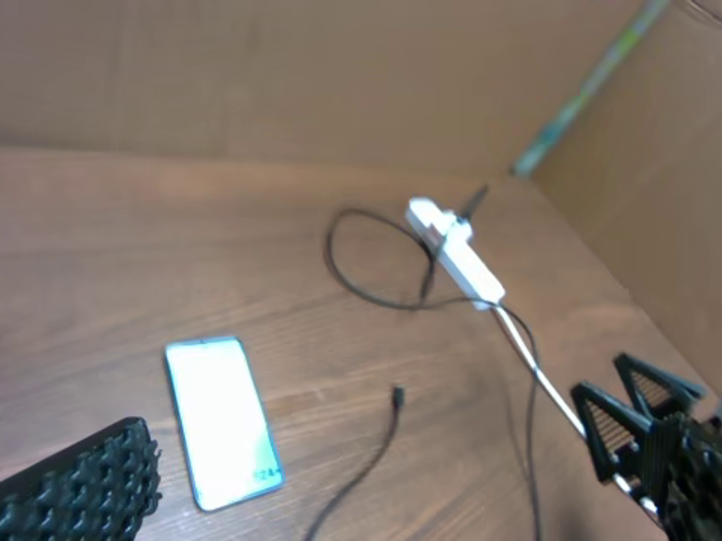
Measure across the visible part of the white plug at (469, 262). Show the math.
True span ~ 21.6 cm
Edge pixels: (419, 198), (499, 301)
Span in pixels = sqrt((499 - 419)**2 + (301 - 198)**2) = 130 px
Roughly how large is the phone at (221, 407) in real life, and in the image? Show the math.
True span ~ 15.8 cm
Edge pixels: (207, 339), (242, 499)
Span in pixels = sqrt((242 - 207)**2 + (499 - 339)**2) = 164 px
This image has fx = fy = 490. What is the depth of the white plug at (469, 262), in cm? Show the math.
Depth = focal length * true span / span in pixels = 490 * 21.6 / 130 = 81.4 cm
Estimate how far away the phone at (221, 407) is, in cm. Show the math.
Depth = focal length * true span / span in pixels = 490 * 15.8 / 164 = 47.2 cm
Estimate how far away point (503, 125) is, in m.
0.963
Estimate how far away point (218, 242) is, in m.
0.597
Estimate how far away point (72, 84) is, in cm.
53.8
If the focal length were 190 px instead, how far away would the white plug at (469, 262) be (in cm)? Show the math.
Depth = focal length * true span / span in pixels = 190 * 21.6 / 130 = 31.6 cm
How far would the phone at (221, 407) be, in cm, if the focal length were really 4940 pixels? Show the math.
Depth = focal length * true span / span in pixels = 4940 * 15.8 / 164 = 475.9 cm
